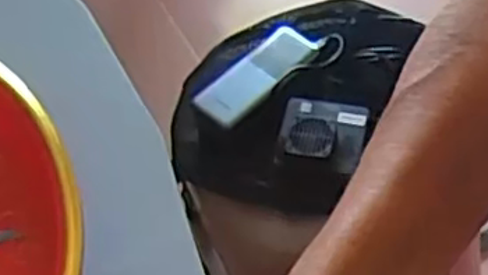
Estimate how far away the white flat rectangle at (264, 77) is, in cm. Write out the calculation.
Opposite edges: (206, 118), (305, 36)
Physical size: about 12.3 cm
Size in pixels = sqrt((305 - 206)^2 + (118 - 36)^2) = 129 px
Focal length: about 830 px
Distance from the camera = focal length * physical size / size in pixels = 830 * 12.3 / 129 = 79.1 cm
